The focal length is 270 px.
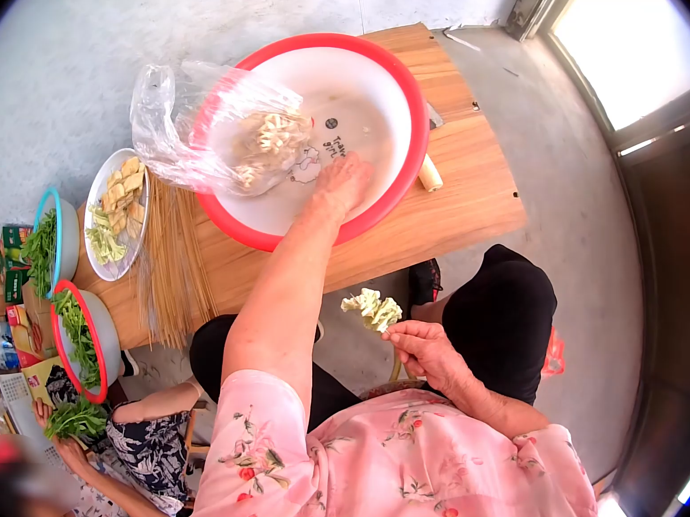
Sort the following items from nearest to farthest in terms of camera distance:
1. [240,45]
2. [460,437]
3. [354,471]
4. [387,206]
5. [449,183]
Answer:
[354,471]
[460,437]
[387,206]
[449,183]
[240,45]

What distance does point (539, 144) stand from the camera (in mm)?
658

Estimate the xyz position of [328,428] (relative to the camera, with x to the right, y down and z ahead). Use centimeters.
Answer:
(-2.5, 25.4, 35.2)

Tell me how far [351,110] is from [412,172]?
0.211 meters

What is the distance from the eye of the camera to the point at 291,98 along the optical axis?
0.373 m

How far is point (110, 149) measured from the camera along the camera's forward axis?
0.696 m

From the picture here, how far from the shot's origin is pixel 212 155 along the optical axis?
0.376 m

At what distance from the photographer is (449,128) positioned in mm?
426

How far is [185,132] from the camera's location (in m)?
0.346

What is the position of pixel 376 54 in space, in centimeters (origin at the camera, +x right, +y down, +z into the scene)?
(4.8, -30.8, 32.7)

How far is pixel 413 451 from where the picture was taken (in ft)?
0.800

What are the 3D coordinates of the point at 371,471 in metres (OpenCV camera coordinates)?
(0.025, 0.202, 0.202)

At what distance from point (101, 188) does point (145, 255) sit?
1.153ft

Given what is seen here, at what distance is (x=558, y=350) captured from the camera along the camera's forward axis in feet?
1.782

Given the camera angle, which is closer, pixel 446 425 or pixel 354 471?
pixel 354 471

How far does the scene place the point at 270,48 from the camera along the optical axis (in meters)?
0.350

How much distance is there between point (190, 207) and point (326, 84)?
36.8 cm

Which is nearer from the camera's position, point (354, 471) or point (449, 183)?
point (354, 471)

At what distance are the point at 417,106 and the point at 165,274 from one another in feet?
1.888

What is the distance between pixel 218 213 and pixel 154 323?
37.5 cm

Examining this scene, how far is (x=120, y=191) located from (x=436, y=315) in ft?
2.441

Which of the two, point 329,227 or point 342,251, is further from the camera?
point 342,251

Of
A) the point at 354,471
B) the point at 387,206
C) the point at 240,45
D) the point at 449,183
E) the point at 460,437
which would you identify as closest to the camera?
the point at 354,471
